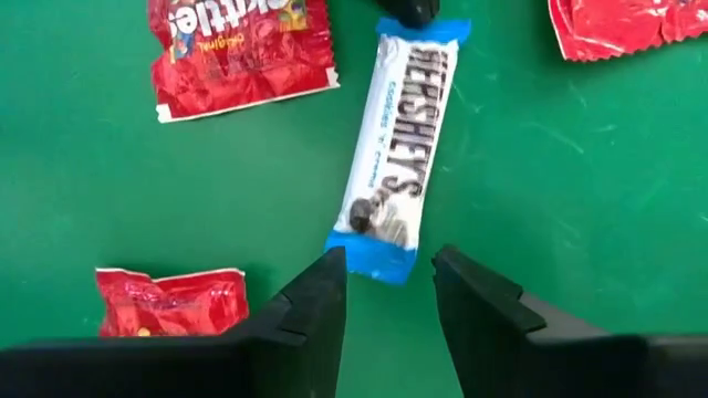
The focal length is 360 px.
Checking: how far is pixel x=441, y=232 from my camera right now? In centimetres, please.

12.9 cm

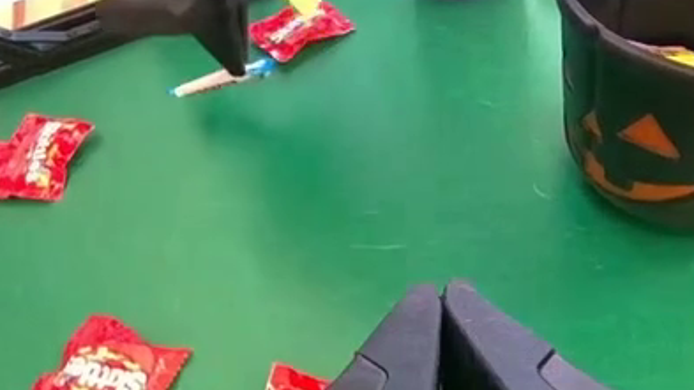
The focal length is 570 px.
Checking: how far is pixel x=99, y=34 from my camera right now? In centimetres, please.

58.6 cm

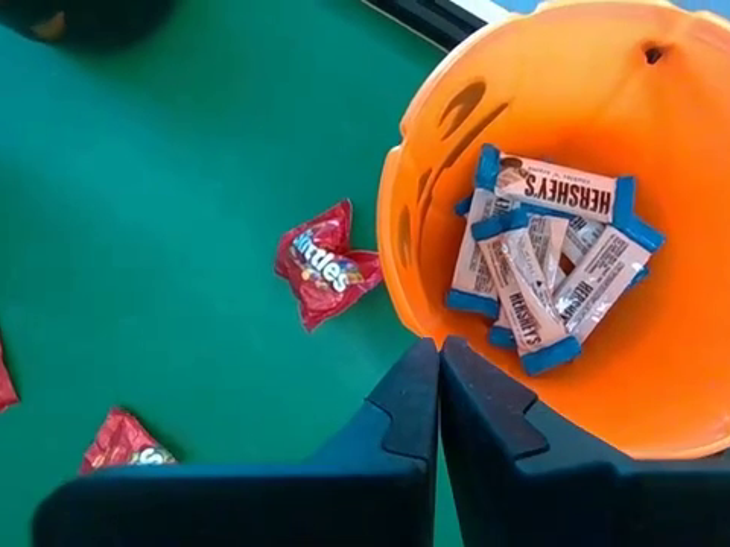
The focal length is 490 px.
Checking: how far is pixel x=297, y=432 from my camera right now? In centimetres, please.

32.2 cm

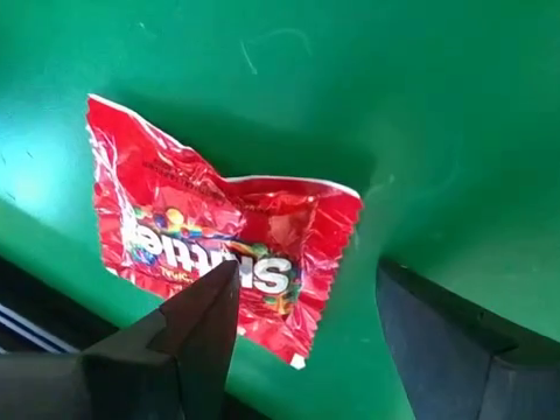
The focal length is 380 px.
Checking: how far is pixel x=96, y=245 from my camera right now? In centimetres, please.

14.4 cm

